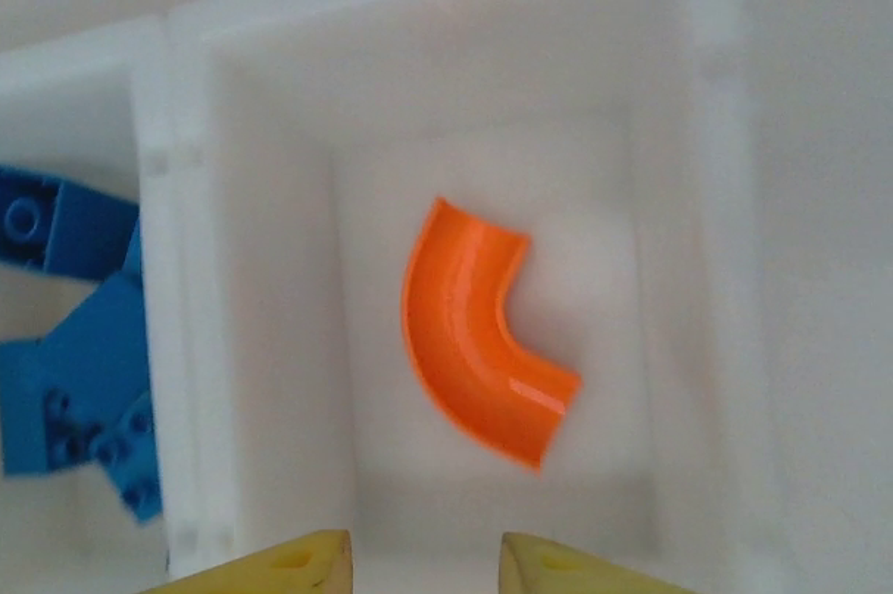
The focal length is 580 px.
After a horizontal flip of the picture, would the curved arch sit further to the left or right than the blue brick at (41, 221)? left
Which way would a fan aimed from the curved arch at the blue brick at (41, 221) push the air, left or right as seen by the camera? left
